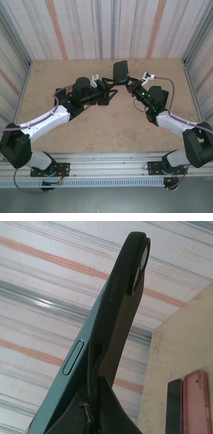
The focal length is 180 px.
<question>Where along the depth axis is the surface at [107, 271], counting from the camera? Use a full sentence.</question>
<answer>The camera is separated from the surface at [107, 271] by 593 millimeters.</answer>
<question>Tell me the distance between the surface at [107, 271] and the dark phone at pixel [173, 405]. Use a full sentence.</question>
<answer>In the real scene, the surface at [107, 271] and the dark phone at pixel [173, 405] are separated by 454 millimeters, point to point.</answer>
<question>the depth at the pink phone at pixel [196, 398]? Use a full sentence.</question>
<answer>The pink phone at pixel [196, 398] lies at roughly 423 millimeters from the camera.</answer>
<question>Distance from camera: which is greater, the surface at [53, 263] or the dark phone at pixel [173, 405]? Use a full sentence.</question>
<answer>Of the surface at [53, 263] and the dark phone at pixel [173, 405], the more distant from the viewpoint is the surface at [53, 263].</answer>
